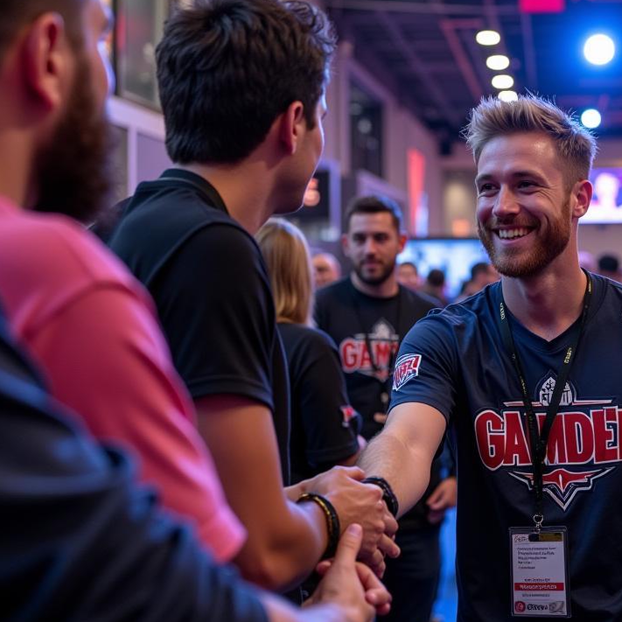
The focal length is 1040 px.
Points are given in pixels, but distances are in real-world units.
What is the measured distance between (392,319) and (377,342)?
15 cm

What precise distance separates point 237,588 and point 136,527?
0.13m

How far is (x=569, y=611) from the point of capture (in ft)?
7.16

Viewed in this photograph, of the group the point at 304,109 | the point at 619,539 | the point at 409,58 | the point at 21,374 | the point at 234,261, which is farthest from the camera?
the point at 409,58

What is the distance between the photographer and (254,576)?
1.36m

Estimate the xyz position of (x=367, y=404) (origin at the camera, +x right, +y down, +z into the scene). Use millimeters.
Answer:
(246, 404, 4483)

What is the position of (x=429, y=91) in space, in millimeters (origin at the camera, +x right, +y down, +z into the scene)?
(2217, -4120, 19430)

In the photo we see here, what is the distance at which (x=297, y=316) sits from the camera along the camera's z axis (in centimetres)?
332

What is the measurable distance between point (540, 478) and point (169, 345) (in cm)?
111

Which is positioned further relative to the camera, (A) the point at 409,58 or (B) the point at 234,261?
(A) the point at 409,58

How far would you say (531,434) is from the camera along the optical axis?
2.27 m

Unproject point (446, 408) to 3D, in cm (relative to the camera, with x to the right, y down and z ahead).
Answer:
(30, 22, 228)

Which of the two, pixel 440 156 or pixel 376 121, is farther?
pixel 440 156

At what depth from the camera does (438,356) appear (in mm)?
2380

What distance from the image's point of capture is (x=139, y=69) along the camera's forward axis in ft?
28.6

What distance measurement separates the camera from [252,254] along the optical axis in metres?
1.47

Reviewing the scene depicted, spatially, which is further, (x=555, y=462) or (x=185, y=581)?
(x=555, y=462)

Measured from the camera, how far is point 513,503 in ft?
7.40

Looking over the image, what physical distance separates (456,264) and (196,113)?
9.60 m

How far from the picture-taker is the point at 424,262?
11097 mm

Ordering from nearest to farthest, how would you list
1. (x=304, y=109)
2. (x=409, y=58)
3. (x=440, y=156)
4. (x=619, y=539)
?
1. (x=304, y=109)
2. (x=619, y=539)
3. (x=409, y=58)
4. (x=440, y=156)

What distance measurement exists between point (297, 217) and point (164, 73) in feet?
28.7

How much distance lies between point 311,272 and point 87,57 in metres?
2.40
